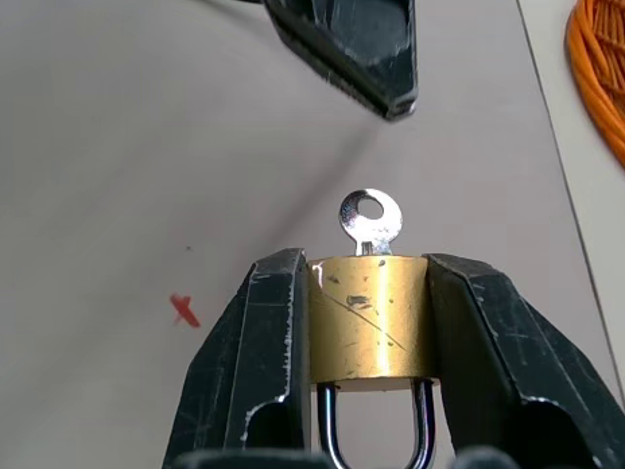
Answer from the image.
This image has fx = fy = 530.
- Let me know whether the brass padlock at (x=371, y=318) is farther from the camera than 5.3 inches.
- Nope.
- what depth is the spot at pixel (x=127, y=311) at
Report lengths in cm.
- Looks like 19.7 centimetres.
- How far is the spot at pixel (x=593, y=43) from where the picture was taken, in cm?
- I'd say 36.4 centimetres.
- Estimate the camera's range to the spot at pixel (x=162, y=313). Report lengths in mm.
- About 202 millimetres from the camera.
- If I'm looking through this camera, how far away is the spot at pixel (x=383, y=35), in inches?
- It's roughly 3.6 inches from the lens.
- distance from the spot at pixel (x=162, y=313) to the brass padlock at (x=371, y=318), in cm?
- Close to 13.0 centimetres.
